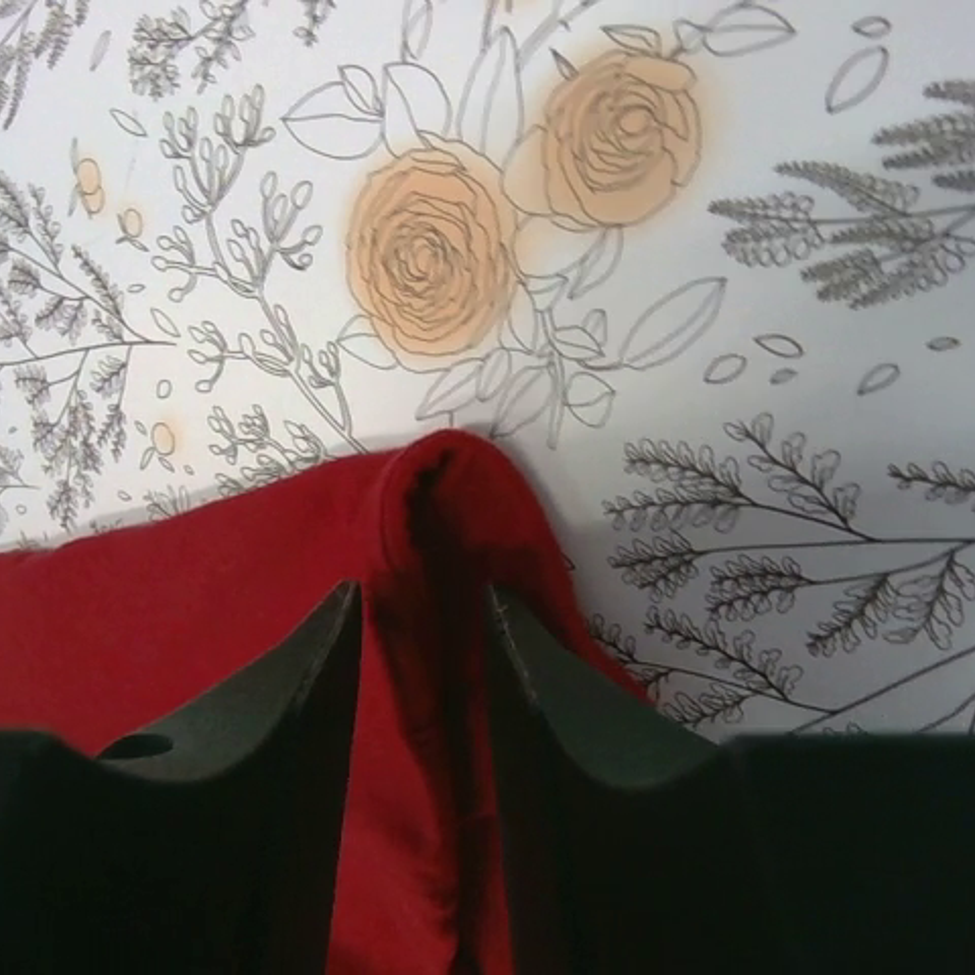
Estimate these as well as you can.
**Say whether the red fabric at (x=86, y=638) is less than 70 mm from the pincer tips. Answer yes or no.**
no

